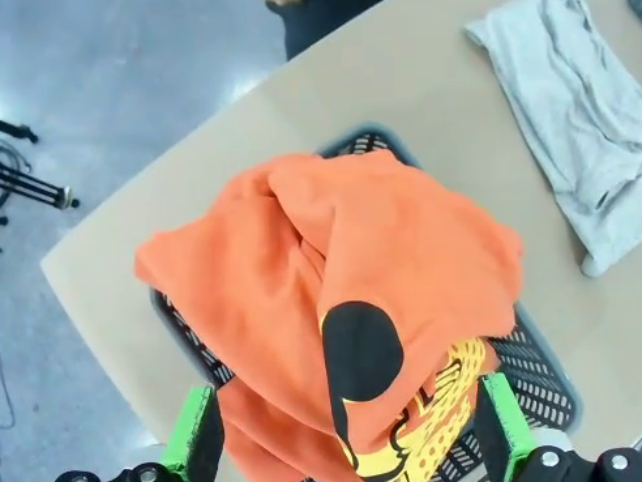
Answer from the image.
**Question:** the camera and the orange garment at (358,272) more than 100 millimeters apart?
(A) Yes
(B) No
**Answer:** (A) Yes

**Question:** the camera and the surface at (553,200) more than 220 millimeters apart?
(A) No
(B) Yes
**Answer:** (B) Yes

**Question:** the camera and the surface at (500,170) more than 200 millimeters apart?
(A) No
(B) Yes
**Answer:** (B) Yes

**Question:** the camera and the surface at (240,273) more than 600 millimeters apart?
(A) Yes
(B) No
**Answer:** (B) No

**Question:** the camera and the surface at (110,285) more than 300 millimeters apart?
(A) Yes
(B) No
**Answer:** (A) Yes

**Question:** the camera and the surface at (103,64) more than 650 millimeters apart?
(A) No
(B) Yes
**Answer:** (B) Yes

